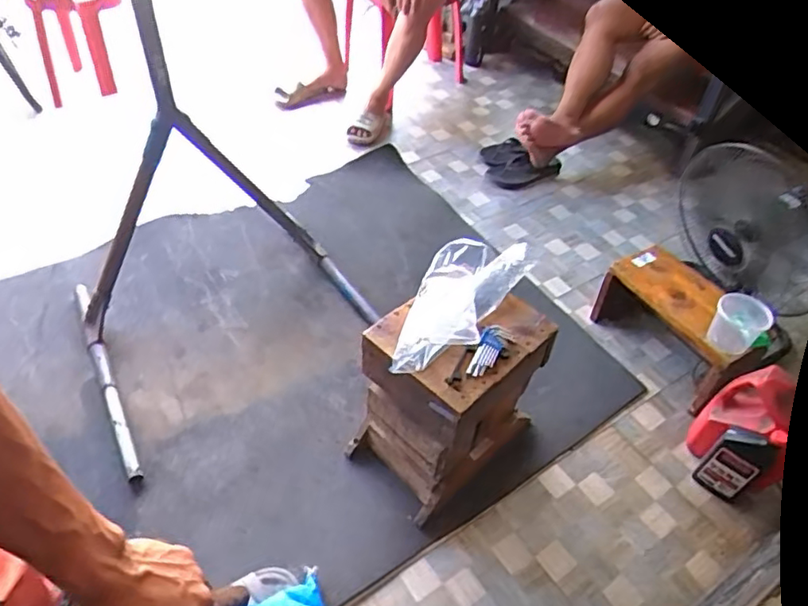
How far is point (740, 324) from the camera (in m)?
1.367
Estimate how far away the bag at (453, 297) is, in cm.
118.3
